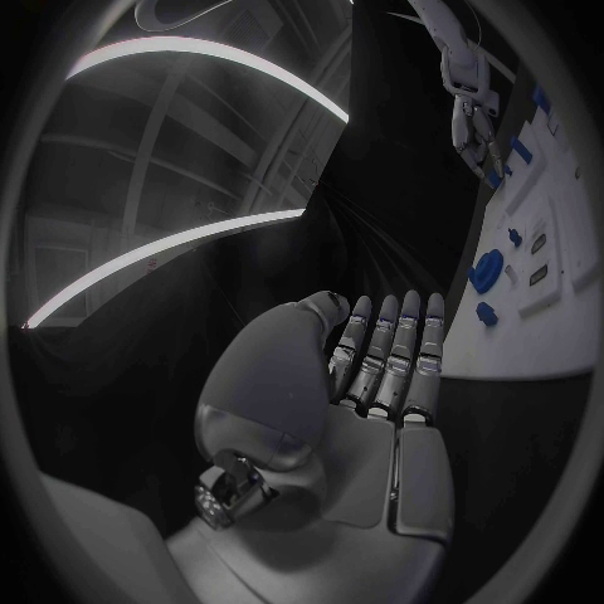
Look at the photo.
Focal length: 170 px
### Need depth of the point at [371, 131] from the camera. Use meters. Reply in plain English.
1.25 m.

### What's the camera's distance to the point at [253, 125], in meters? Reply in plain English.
Its depth is about 1.85 m.

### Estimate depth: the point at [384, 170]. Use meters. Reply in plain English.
About 1.26 m.

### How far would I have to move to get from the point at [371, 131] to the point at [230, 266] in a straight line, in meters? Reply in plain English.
Looks like 1.57 m.

